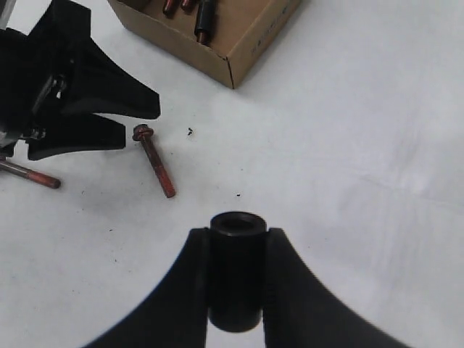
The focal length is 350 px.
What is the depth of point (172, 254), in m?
0.31
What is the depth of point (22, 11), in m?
0.41
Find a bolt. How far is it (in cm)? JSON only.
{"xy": [154, 160], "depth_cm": 33.3}
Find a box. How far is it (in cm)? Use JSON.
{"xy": [250, 43], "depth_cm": 32.4}
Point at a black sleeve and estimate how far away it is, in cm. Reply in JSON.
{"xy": [238, 272], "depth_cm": 10.5}
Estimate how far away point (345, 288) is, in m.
0.29
